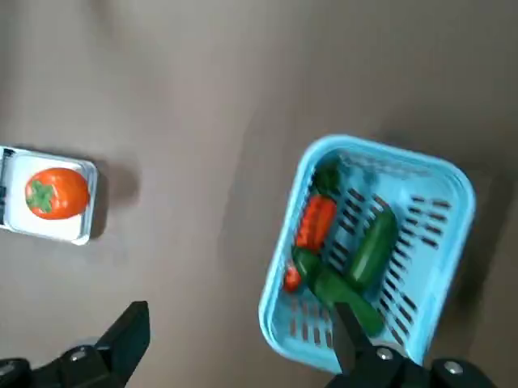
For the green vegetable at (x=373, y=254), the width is 46 millimetres.
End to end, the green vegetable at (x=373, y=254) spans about 130 millimetres.
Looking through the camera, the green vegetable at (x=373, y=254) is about 472 millimetres away.
